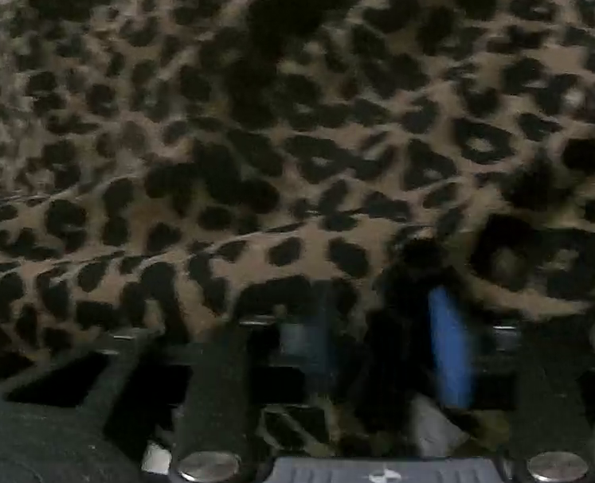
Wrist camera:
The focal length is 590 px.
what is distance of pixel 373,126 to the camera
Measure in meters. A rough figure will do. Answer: Depth: 0.23 m.
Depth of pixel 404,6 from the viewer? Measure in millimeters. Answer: 237 mm, roughly.
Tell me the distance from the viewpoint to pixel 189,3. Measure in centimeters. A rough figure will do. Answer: It's roughly 29 cm from the lens.
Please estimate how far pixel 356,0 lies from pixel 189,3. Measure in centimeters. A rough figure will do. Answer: Close to 10 cm.
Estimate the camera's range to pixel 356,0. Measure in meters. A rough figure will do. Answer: It's about 0.25 m away.
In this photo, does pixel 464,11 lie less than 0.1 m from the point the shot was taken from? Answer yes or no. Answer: No.
